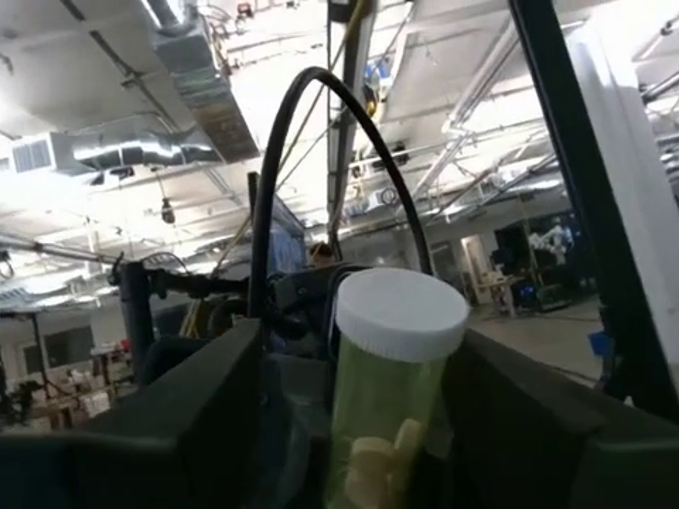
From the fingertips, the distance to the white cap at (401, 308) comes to 23 millimeters.
